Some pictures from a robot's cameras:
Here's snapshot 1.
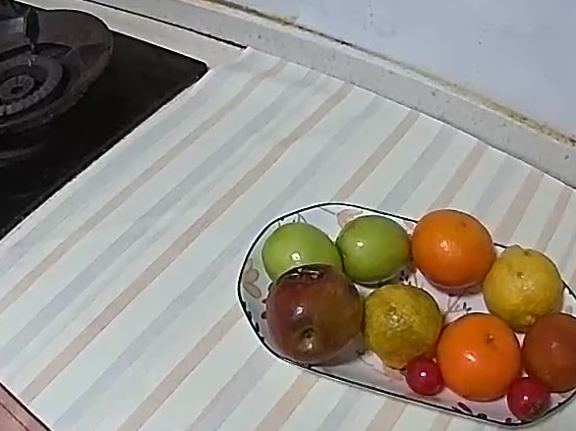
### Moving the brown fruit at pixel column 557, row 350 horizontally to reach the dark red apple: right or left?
Left

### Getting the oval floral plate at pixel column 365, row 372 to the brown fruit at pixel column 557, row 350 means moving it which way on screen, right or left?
Right

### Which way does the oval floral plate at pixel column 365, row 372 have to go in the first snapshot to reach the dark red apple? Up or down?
Up

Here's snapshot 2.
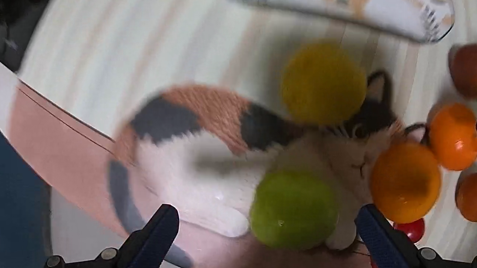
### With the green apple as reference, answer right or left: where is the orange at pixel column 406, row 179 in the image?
Right

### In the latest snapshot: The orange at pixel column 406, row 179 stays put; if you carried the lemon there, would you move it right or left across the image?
Right

